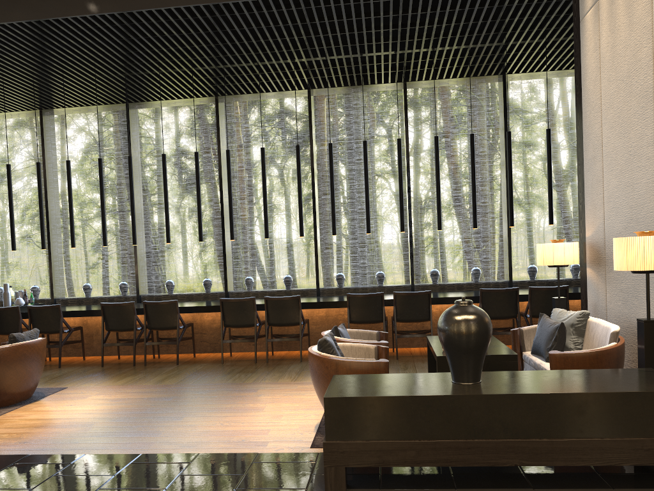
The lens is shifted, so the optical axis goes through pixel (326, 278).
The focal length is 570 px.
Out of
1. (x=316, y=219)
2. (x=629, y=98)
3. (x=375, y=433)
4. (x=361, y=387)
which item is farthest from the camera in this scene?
(x=316, y=219)

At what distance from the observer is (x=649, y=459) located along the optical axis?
2.88m

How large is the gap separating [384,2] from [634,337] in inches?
178

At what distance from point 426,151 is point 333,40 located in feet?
8.30

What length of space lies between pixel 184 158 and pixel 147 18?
3.16 m

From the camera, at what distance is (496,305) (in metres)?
6.84

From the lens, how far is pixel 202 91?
28.7ft

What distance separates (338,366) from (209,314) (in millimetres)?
4449

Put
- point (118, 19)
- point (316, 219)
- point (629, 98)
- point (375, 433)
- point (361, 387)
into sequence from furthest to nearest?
point (316, 219) > point (118, 19) > point (629, 98) > point (361, 387) > point (375, 433)

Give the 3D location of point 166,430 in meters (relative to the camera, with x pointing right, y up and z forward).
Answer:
(-1.24, -1.17, 4.36)

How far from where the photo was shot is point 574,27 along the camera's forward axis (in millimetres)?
5418

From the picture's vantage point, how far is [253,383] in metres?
5.91

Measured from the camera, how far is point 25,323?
756cm

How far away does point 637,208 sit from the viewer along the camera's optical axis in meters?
4.28

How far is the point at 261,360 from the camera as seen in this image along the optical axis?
7.22 meters

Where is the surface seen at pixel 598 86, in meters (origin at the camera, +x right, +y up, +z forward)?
(2.37, 1.68, 4.93)

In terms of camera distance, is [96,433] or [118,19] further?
[118,19]

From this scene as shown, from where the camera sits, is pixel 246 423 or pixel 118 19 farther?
pixel 118 19

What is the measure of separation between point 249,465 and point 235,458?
17 cm

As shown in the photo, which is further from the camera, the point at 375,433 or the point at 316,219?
the point at 316,219

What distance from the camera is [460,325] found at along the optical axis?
123 inches

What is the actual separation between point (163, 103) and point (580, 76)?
6508mm

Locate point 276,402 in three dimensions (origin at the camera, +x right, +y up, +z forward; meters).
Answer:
(-0.45, -1.11, 5.07)
